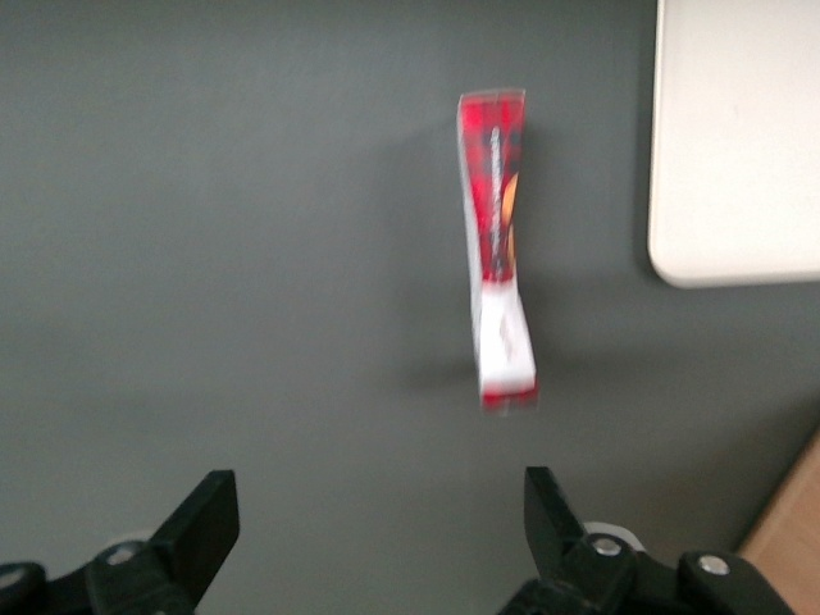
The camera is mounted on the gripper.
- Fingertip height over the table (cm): 27
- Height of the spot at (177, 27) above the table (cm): 0
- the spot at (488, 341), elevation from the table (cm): 9
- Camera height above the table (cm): 42
